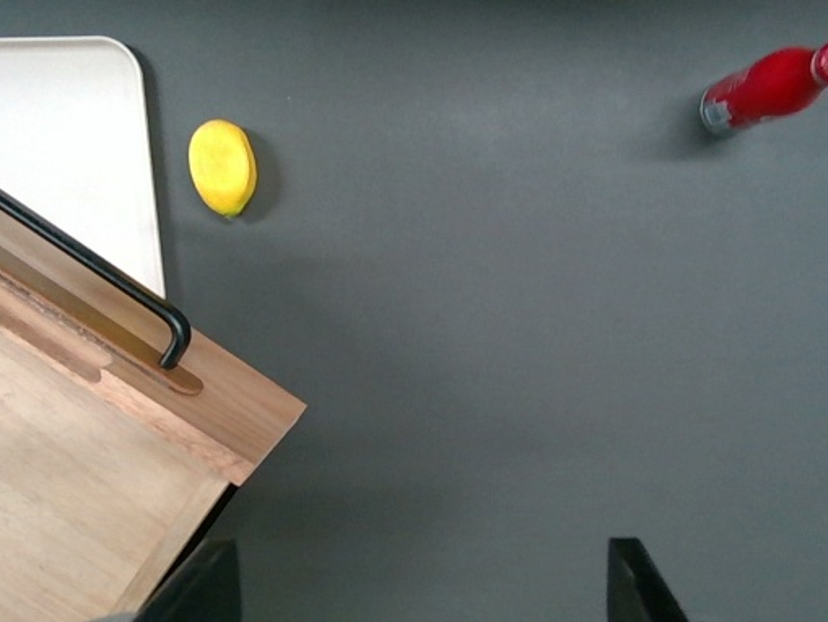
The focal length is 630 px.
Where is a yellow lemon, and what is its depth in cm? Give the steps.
Pixel: (223, 170)
Edge pixels: (208, 123), (238, 214)
Apparent span = sqrt((238 - 208)**2 + (214 - 123)**2) = 96 px
Real span ~ 8.4 cm
Distance = focal length * real span / apparent span = 630 * 8.4 / 96 = 55.1 cm
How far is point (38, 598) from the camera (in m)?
0.34
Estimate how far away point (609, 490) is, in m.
0.67
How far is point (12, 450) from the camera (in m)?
0.32
